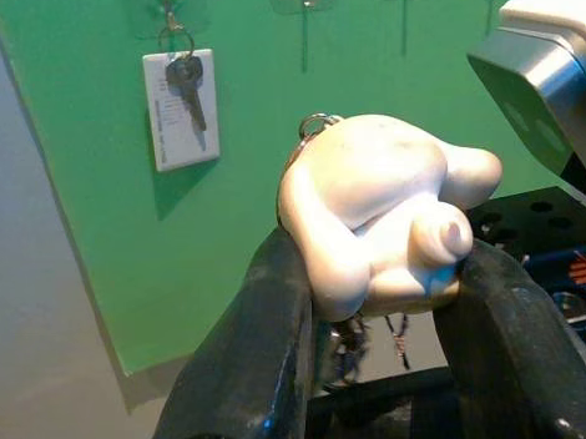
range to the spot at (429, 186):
0.092 m
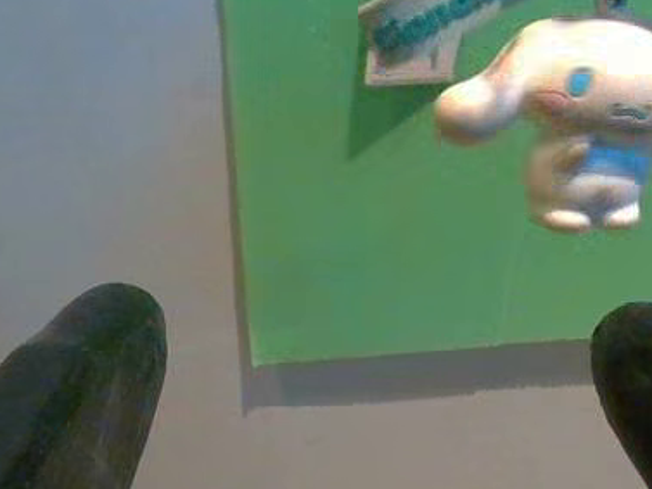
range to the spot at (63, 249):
0.447 m
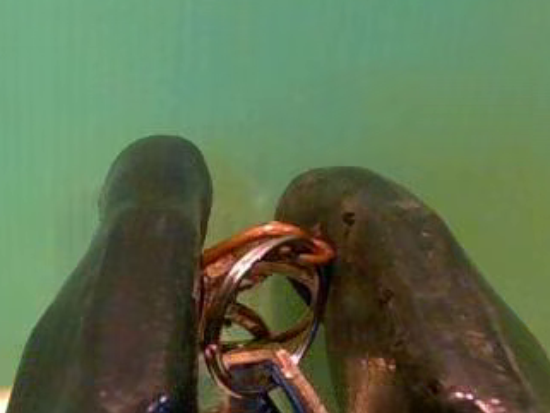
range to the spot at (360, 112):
0.106 m
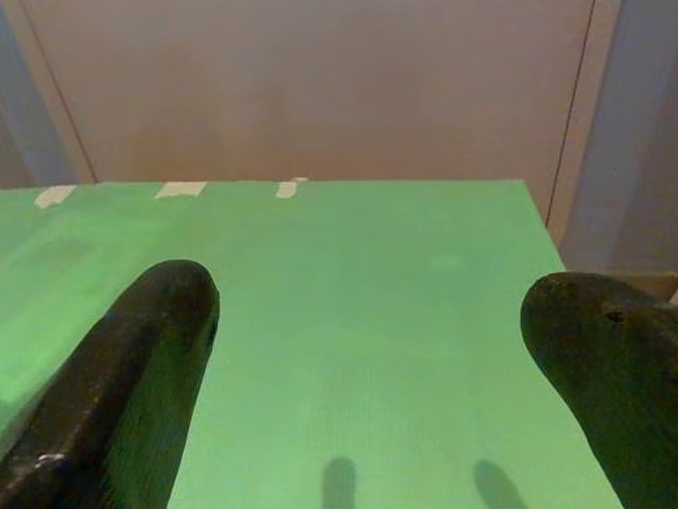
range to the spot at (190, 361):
0.087 m
